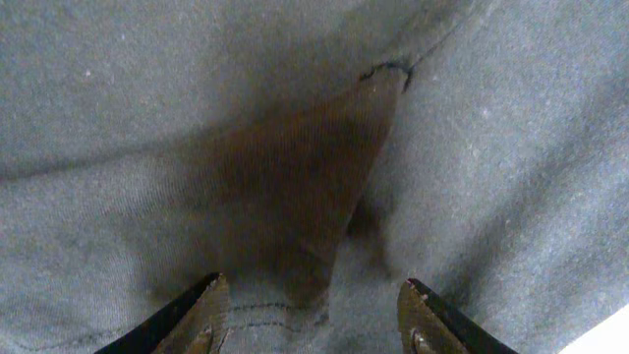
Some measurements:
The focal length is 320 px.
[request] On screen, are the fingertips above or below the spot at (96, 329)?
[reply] above
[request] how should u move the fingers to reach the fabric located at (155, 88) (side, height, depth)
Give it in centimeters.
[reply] 4.7 centimeters to the left, 5.4 centimeters up, 2.6 centimeters forward
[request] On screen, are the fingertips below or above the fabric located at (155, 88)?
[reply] below
